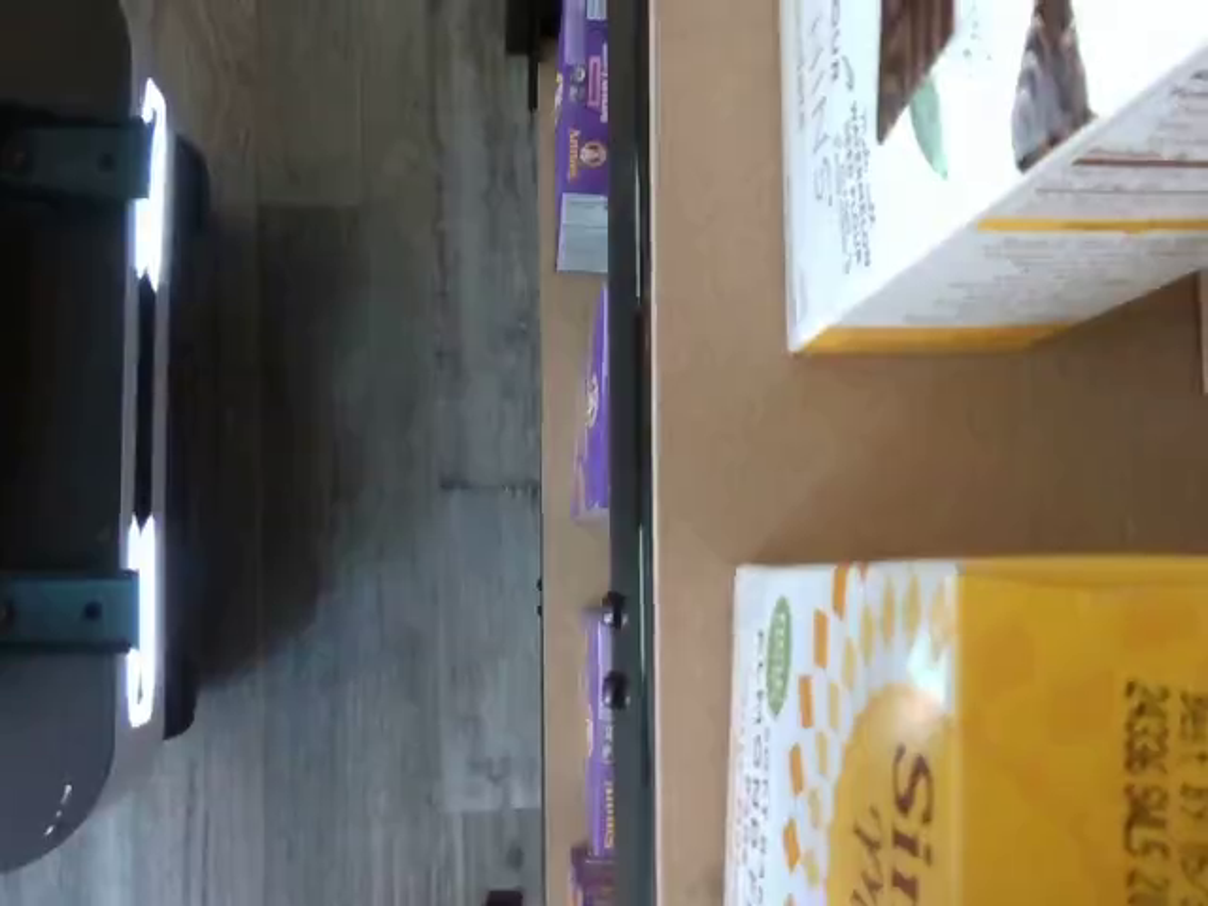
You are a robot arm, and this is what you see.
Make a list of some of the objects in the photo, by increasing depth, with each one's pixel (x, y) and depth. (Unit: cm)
white food box: [961, 174]; 15.1 cm
purple box: [601, 788]; 68.7 cm
purple box: [582, 76]; 71.7 cm
purple box: [591, 499]; 72.9 cm

